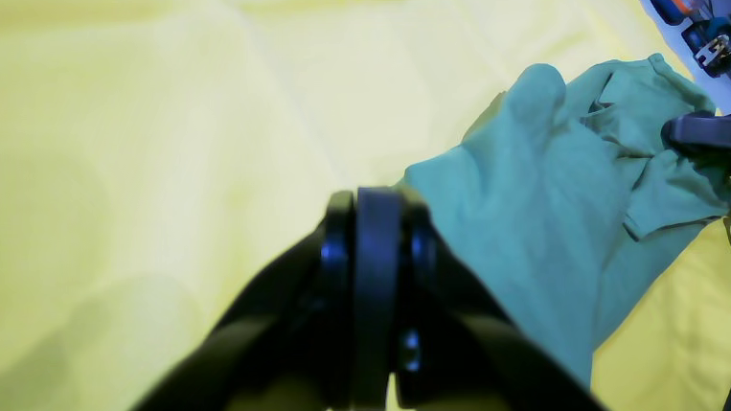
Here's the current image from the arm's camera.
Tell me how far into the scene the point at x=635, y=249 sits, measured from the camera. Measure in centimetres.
40.1

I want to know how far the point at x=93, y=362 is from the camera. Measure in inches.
6.9

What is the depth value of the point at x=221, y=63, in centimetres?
26.6

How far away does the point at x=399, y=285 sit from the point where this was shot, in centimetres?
9.5

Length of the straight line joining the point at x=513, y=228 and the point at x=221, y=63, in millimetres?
183

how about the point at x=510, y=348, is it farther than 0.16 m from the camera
No

